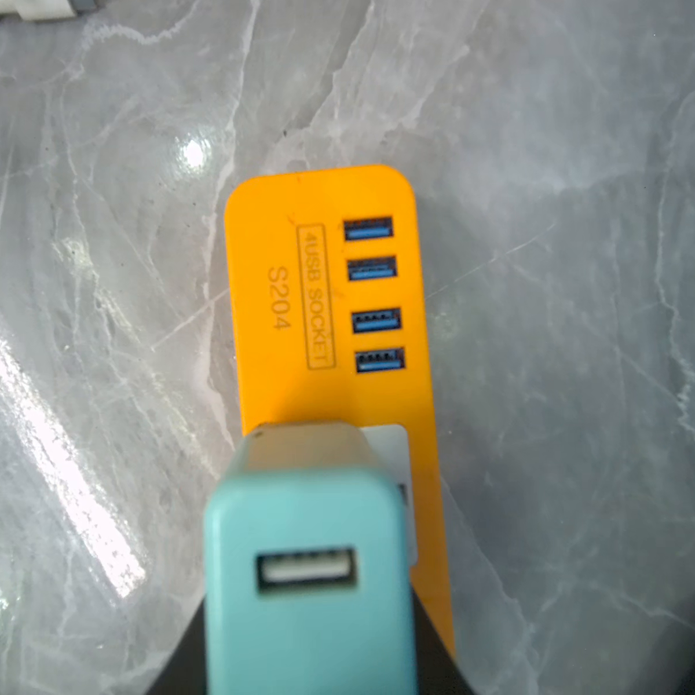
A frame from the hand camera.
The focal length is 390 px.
<question>The orange power strip at pixel (320, 230): how far in front of the fingers, along the direction the hand points?
a: 0.7 inches
b: 0.3 inches
c: 0.2 inches
d: 1.5 inches</question>
<answer>d</answer>
<question>Is the orange power strip at pixel (320, 230) on the gripper's line, within 1.2 inches?
a: No
b: Yes</question>
<answer>a</answer>
